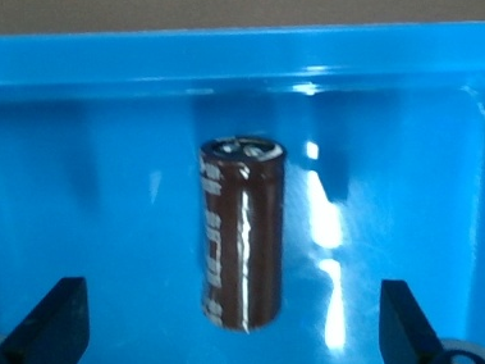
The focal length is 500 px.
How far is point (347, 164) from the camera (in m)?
0.185
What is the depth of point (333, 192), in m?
0.187
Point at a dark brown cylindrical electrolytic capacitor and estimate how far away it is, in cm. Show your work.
Pixel: (242, 168)
Endpoints: (242, 137), (242, 330)
Size in pixels = 330 - 137 = 193 px
True size ≈ 6.5 cm
Depth = focal length * true size / size in pixels = 500 * 6.5 / 193 = 16.8 cm
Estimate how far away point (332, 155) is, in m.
0.184
